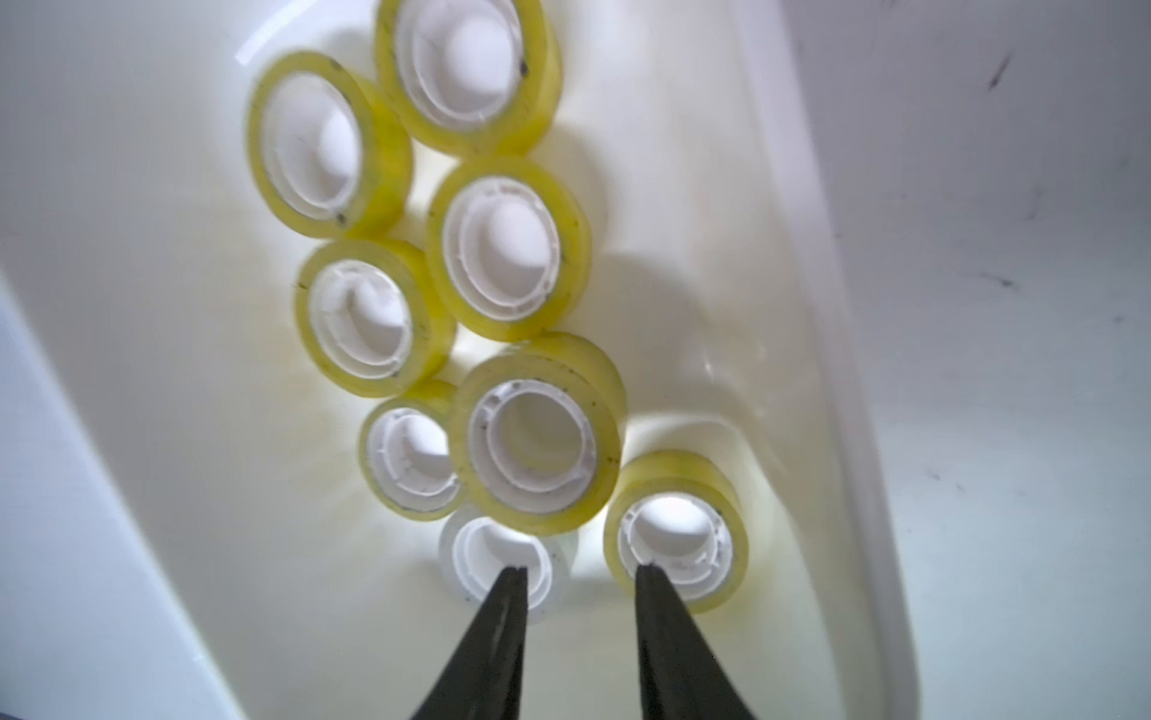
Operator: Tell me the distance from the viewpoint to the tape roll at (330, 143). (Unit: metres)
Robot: 0.126 m
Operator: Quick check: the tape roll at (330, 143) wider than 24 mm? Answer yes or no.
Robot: Yes
